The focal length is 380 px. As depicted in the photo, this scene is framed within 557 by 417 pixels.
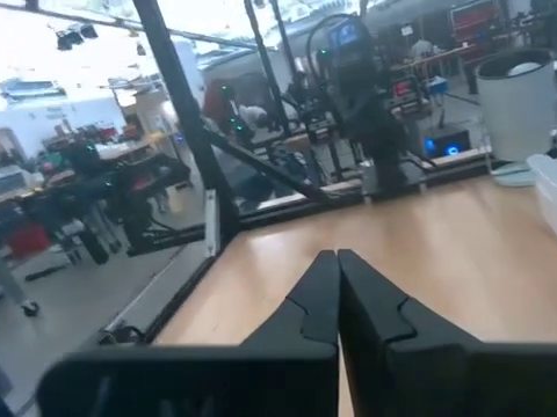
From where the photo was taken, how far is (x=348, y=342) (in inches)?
3.57

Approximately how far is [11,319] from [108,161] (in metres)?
2.753

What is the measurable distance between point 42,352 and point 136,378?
8.720 feet

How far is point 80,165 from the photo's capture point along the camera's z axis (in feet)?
2.628

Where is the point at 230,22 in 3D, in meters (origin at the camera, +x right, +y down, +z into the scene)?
(-0.451, -1.770, 3.615)

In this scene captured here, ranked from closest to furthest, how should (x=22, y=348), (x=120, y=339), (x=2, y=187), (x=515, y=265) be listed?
(x=515, y=265) < (x=120, y=339) < (x=22, y=348) < (x=2, y=187)

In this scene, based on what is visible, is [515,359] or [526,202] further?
[526,202]

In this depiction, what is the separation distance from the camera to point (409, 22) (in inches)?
141.67

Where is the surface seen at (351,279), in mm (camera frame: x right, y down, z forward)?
(17, 16, 85)

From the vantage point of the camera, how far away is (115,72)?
4.208 m

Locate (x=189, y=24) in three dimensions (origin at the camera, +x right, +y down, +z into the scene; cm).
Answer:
(-81.4, -170.1, 353.9)

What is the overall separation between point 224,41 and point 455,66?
2334 mm

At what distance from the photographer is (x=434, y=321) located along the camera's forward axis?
63mm

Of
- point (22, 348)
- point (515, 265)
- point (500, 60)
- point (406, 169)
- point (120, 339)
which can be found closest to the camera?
point (515, 265)

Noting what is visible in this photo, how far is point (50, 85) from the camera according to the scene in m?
3.844

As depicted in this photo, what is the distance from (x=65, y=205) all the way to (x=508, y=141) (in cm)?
77.3

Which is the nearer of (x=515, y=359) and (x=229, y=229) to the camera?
(x=515, y=359)

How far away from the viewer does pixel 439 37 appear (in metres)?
3.668

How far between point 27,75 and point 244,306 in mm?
4195

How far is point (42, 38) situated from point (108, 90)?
71.7cm

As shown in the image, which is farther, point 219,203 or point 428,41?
point 428,41

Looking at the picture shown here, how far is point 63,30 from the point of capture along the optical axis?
152.19 inches

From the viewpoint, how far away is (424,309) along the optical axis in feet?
0.221
